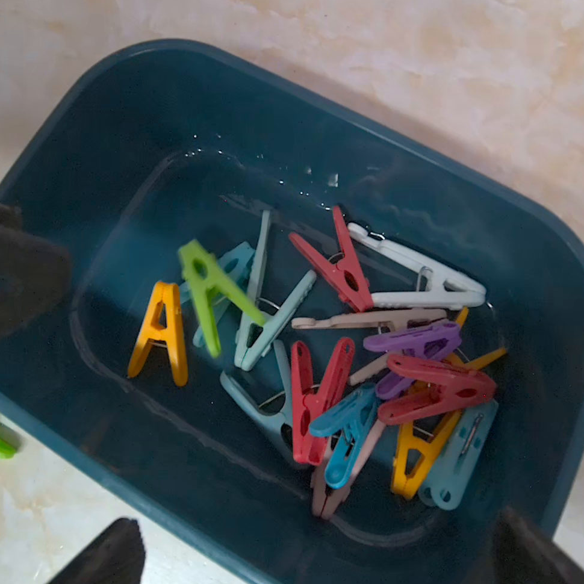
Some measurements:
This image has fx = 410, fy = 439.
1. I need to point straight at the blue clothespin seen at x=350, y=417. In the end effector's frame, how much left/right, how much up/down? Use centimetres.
Move the gripper 1.3 cm right and 3.6 cm down.
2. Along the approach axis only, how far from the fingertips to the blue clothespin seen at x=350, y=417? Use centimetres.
8.4 cm along the approach axis.
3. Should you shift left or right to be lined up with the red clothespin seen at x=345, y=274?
The red clothespin seen at x=345, y=274? right.
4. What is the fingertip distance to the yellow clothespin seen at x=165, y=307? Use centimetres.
Approximately 14.8 cm.
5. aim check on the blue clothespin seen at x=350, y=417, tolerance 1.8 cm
no
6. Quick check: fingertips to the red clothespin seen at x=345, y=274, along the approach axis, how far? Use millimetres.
138 mm.
